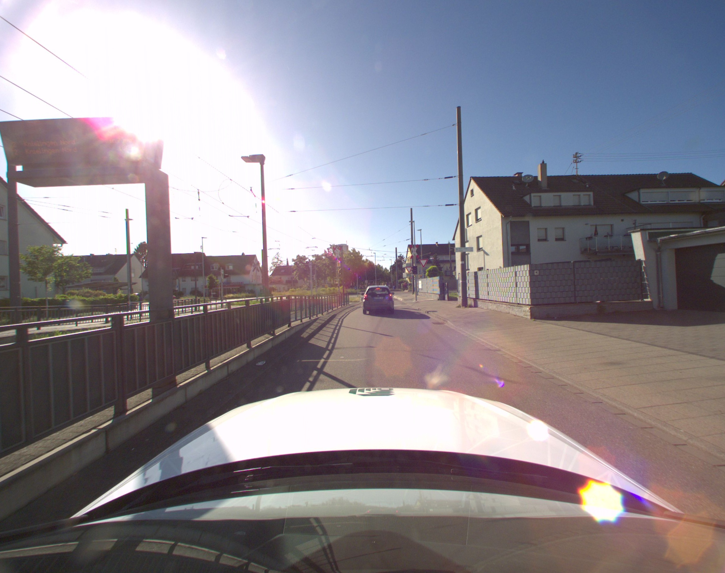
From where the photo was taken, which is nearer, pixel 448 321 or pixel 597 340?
pixel 597 340

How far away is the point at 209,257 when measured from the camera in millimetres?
71097

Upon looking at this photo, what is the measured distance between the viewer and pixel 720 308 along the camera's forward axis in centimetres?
839

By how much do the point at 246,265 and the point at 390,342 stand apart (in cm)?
6912

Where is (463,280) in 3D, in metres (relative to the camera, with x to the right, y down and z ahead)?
(5.21, -0.26, 14.77)

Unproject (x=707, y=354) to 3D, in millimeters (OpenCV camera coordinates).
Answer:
(5700, 1151, 4554)

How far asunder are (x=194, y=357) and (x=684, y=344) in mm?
8603

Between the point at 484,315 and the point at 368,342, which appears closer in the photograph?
the point at 368,342

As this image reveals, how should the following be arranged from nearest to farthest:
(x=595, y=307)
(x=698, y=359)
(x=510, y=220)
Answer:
1. (x=698, y=359)
2. (x=595, y=307)
3. (x=510, y=220)

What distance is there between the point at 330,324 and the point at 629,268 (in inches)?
439

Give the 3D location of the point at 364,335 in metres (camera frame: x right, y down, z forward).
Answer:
(-0.10, 1.53, 8.33)

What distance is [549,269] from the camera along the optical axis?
960 cm

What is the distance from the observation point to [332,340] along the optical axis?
7.59 metres

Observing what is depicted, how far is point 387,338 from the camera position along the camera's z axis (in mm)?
7826

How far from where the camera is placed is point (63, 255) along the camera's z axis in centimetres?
1742

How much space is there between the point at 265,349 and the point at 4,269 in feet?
100

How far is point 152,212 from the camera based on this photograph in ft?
10.9

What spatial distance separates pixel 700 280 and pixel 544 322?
5.32m

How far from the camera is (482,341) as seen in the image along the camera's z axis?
7.35 metres

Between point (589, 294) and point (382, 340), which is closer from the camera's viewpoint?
point (382, 340)

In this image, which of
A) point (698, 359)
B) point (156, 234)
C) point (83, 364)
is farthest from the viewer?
point (698, 359)

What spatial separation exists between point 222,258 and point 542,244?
235ft

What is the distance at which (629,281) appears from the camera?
32.0ft
